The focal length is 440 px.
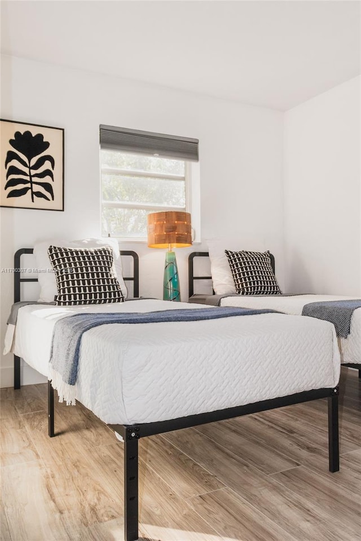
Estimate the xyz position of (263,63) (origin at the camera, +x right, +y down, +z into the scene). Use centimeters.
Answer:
(65, -163, 348)

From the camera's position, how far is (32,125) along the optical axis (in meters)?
3.36

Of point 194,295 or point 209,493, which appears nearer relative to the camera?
point 209,493

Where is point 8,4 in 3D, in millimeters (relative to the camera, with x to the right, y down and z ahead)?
(-1030, -1594, 2645)

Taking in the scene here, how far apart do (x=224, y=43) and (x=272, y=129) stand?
149 cm

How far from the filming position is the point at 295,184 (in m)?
4.42

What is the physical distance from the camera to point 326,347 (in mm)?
1807

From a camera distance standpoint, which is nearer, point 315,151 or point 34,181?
point 34,181

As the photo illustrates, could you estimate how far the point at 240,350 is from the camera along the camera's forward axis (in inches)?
61.9

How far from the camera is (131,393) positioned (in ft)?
4.39

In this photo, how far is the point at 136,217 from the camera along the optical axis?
394 centimetres

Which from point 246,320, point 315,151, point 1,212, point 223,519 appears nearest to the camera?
point 223,519

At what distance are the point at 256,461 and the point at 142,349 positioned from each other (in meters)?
0.88

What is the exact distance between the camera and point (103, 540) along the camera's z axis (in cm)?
133

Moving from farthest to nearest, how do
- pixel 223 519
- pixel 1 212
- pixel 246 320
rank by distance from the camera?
1. pixel 1 212
2. pixel 246 320
3. pixel 223 519

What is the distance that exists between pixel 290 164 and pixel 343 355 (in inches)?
101

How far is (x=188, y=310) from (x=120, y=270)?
1209mm

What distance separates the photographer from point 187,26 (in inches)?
115

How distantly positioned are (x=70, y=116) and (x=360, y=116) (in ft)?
7.88

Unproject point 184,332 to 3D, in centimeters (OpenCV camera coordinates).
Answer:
(1, 22, 156)

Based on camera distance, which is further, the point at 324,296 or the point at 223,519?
the point at 324,296

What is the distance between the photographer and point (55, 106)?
347cm

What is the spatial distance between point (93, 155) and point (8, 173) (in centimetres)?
69
